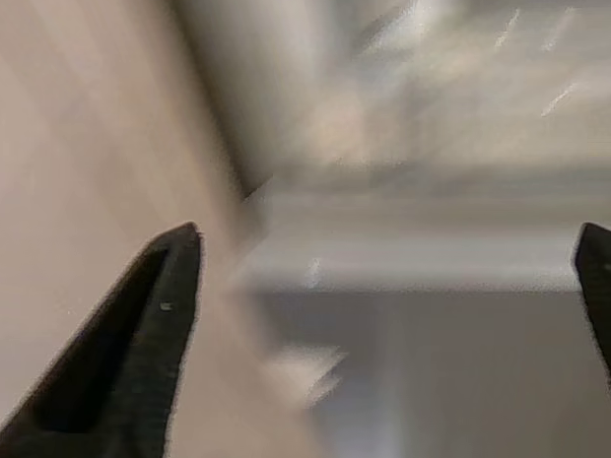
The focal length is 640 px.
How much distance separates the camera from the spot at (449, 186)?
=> It's 31.2 centimetres away.
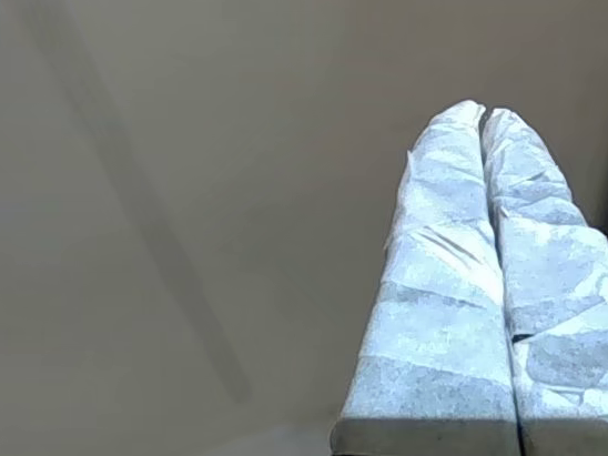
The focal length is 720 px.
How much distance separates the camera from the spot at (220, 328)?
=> It's 97.2 centimetres away.
